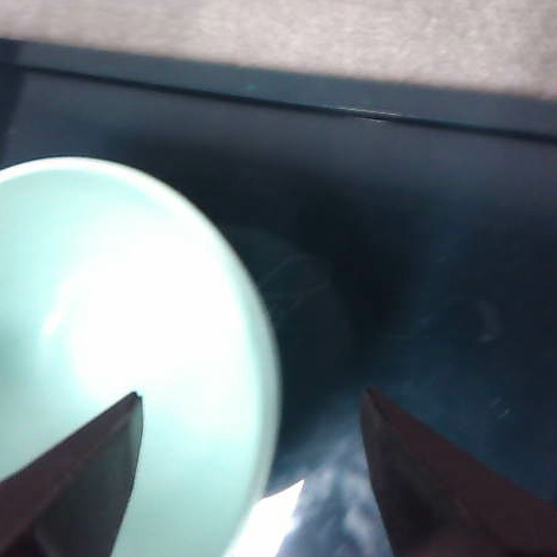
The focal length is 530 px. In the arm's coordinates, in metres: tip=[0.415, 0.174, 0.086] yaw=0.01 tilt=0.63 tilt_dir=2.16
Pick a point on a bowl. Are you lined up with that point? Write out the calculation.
Bowl: pixel (67, 286)
Spot straight below the gripper: (254, 407)
Gap right in the image ≈ -0.080 m
Gap up in the image ≈ 0.035 m
Image right, in the arm's axes = (cos(yaw), sin(yaw)) = (cos(0.01), sin(0.01)) = (1.000, 0.010)
Image up, in the arm's axes = (-sin(yaw), cos(yaw)) = (-0.010, 1.000)
Move = gap right × image right + gap up × image up = -0.080 × (1.000, 0.010) + 0.035 × (-0.010, 1.000) = (-0.080, 0.034) m
Goal = tip + move = (0.415, 0.174) + (-0.080, 0.034) = (0.335, 0.208) m
Length of the move = √((-0.080)² + 0.034²) = 0.087 m
Lined up (within 0.02 m)? 0.087 ≥ 0.02, so no
